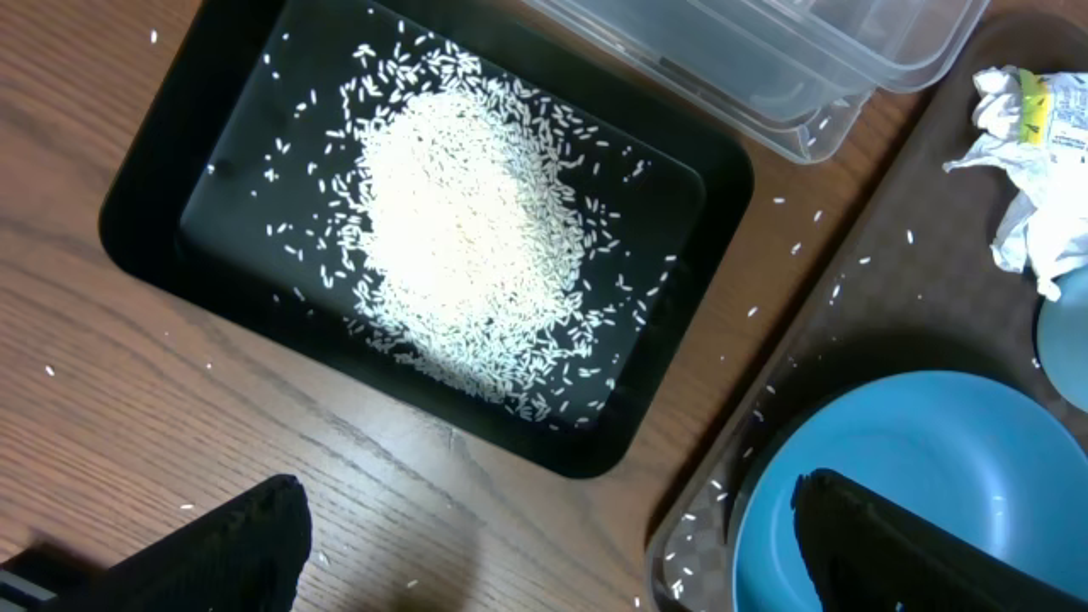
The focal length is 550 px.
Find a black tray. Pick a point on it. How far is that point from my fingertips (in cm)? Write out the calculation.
Where the fingertips would meet: at (542, 502), depth ≈ 9.5 cm
Black tray: at (201, 254), depth ≈ 28.9 cm
Forward = object depth - fingertip depth = 28.9 - 9.5 = 19.4 cm
Right of the fingertips ≈ -18.2 cm
Down from the fingertips ≈ -6.2 cm
Distance = sqrt(forward^2 + right^2 + down^2) = sqrt(19.4^2 + (-18.2)^2 + (-6.2)^2) = 27.3 cm
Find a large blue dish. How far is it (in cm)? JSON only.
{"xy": [935, 436], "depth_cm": 31.5}
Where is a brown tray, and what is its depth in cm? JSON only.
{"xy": [927, 311], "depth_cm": 31.9}
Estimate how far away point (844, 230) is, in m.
0.316
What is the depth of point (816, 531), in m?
0.084
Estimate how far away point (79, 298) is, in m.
0.288
